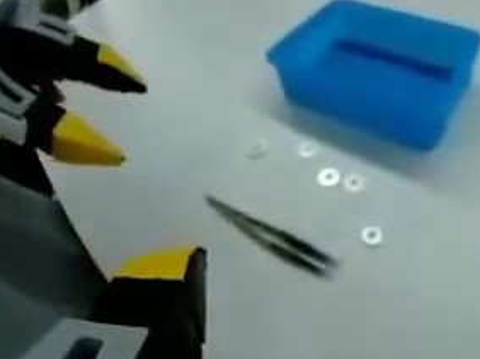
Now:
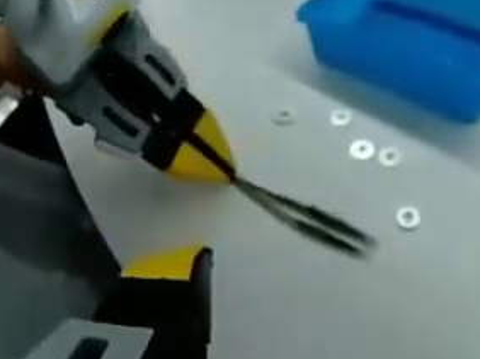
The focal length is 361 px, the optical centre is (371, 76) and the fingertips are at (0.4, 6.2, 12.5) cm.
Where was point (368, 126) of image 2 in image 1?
[333, 157]
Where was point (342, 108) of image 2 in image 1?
[310, 141]
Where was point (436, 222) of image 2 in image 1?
[399, 239]
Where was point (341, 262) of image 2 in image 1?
[311, 281]
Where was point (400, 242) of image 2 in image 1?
[366, 258]
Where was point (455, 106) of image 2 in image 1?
[413, 135]
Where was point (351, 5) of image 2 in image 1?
[317, 47]
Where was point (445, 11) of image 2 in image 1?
[403, 49]
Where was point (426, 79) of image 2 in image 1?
[384, 112]
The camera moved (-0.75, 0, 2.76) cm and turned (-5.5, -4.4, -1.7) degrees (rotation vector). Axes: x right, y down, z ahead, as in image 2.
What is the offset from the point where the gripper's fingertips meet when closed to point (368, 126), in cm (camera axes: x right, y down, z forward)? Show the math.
Same point in image 1: (333, 157)
Lens distortion: small
Corrected for the turn = (333, 157) rotated by (5.5, 4.4, 1.7) degrees = (359, 120)
Disparity in x = 359 - 368 = -9 px, too small to triangulate
Depth ≈ 26.9 cm
Right of the camera = (x - centre x) · depth / focal length = (368 - 371) · 26.9 / 361 = -0.2 cm
Down from the camera = (y - centre y) · depth / focal length = (126 - 76) · 26.9 / 361 = 3.7 cm
Offset = (right, down, depth) - fingertips = (-0.2, 3.7, 26.9) - (0.4, 6.2, 12.5) = (-0.6, -2.5, 14.4) cm
Between the fingers? no
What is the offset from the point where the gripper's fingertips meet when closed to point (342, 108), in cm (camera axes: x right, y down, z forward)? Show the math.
Same point in image 1: (310, 141)
Lens distortion: small
Corrected for the turn = (310, 141) rotated by (5.5, 4.4, 1.7) degrees = (337, 104)
Disparity in x = 337 - 342 = -5 px, too small to triangulate
Depth ≈ 28.5 cm
Right of the camera = (x - centre x) · depth / focal length = (342 - 371) · 28.5 / 361 = -2.3 cm
Down from the camera = (y - centre y) · depth / focal length = (108 - 76) · 28.5 / 361 = 2.5 cm
Offset = (right, down, depth) - fingertips = (-2.3, 2.5, 28.5) - (0.4, 6.2, 12.5) = (-2.7, -3.7, 16.0) cm
Between the fingers? no
